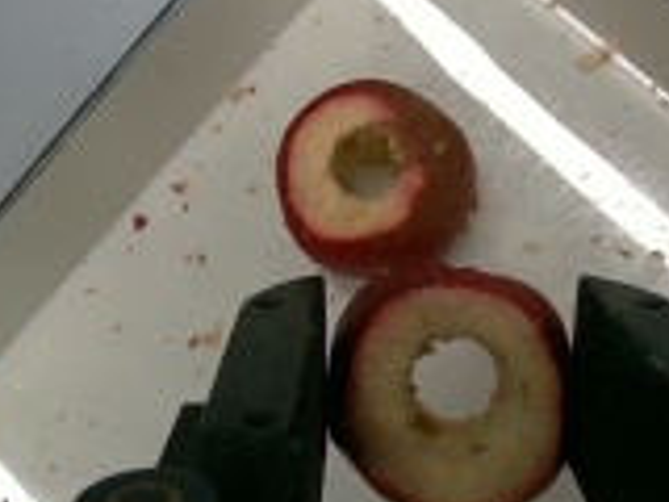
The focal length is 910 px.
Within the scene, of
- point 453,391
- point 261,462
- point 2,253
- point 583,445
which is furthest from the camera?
point 2,253

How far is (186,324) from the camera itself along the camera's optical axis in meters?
0.153

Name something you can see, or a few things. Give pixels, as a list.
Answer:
- ring-shaped red slice [449, 395]

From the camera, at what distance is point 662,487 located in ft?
0.243

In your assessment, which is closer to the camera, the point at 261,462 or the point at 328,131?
the point at 261,462

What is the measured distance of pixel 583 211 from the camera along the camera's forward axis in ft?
0.445

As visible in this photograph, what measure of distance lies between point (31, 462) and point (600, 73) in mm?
115

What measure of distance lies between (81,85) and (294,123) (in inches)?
2.18

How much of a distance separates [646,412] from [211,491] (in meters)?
0.038

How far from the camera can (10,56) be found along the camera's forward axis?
175 millimetres

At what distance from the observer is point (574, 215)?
136 millimetres

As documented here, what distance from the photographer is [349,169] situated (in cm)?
13.3

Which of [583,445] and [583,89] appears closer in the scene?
[583,445]

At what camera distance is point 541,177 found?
13.8 centimetres

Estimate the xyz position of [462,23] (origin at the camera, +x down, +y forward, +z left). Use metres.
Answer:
(-0.036, 0.146, -0.020)

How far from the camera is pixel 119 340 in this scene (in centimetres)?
15.7

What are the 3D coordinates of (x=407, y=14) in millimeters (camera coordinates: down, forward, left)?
(-38, 149, -12)

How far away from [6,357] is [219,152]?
0.175 ft
